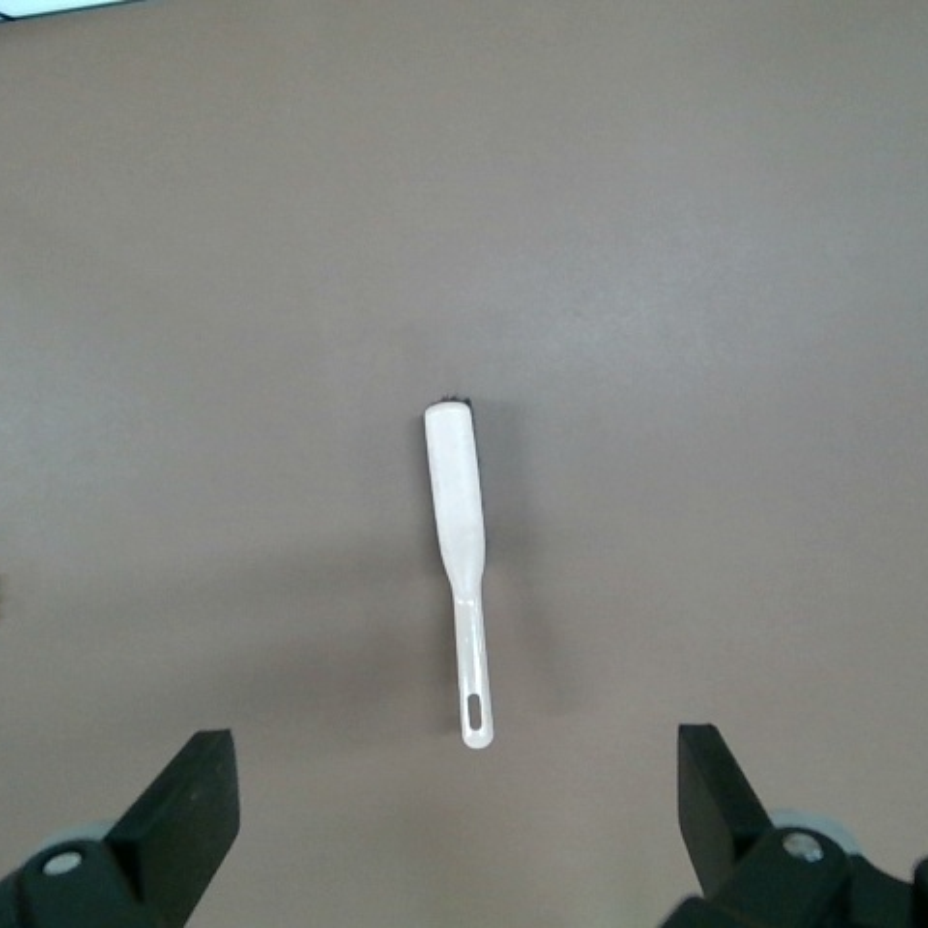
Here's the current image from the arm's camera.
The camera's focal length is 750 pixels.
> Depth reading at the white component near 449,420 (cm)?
about 59.6 centimeters
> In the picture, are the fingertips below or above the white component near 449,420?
below
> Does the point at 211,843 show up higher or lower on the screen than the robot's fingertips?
lower
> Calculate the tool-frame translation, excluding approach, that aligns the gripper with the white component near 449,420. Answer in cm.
left by 3.1 centimeters and up by 4.6 centimeters
